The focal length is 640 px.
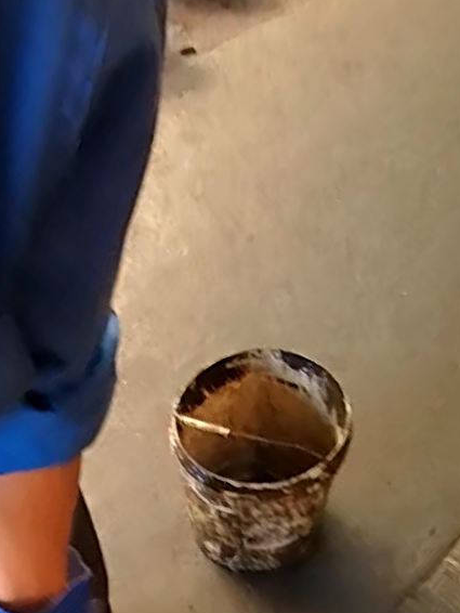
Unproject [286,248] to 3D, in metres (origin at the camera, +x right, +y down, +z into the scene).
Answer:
(0.176, -0.162, 2.191)

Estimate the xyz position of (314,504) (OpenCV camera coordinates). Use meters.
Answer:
(0.157, 0.364, 1.150)

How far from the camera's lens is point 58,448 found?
36.7 centimetres

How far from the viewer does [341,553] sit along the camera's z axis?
130.4cm

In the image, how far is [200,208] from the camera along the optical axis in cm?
218.6

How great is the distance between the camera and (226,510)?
1090mm

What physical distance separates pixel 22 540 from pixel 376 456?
50.39 inches

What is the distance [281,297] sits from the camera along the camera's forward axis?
200.4 cm

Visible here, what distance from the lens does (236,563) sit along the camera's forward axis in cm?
124.1

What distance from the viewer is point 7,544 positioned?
40.2 cm

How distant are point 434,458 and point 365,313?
0.501 metres

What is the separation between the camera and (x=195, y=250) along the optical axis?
2029 millimetres

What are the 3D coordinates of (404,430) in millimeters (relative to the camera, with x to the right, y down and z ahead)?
(434, 315, 1609)

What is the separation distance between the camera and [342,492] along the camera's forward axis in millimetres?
1528
